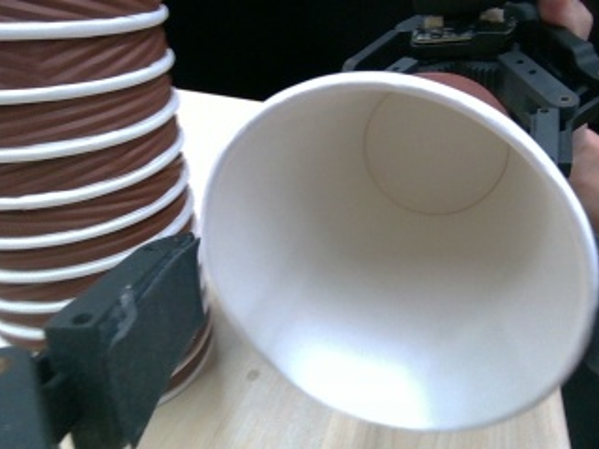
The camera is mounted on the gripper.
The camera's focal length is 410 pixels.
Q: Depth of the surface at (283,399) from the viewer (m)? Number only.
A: 0.196
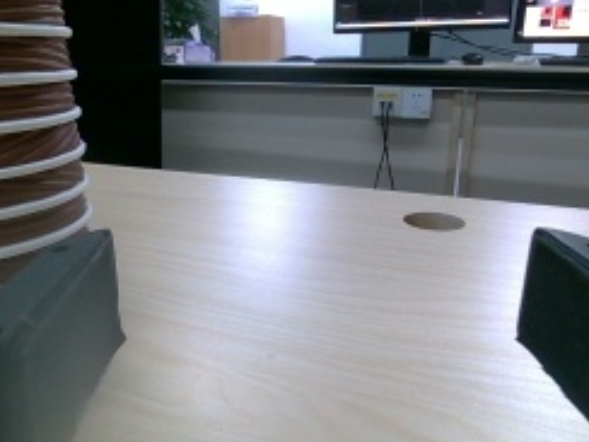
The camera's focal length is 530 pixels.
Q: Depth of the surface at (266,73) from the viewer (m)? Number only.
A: 1.601
